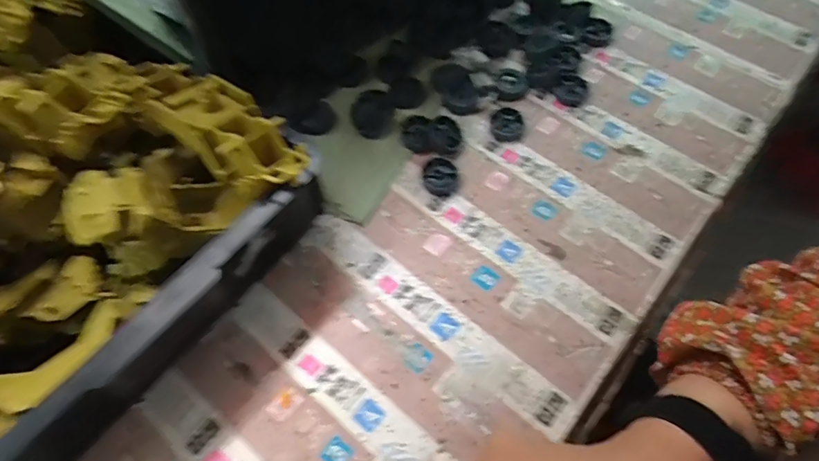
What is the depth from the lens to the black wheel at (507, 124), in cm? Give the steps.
Edge pixels: (490, 125), (525, 125)
True size across the line of sight ≈ 3.7 cm
Apparent size = 525 - 490 = 35 px
Focal length ≈ 500 px
Distance from the camera = focal length · true size / apparent size = 500 · 3.7 / 35 = 52.9 cm
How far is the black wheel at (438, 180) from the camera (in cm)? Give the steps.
Edge pixels: (440, 156), (440, 198)
True size across the line of sight ≈ 4.1 cm
Apparent size = 198 - 156 = 42 px
Distance from the camera = focal length · true size / apparent size = 500 · 4.1 / 42 = 48.8 cm
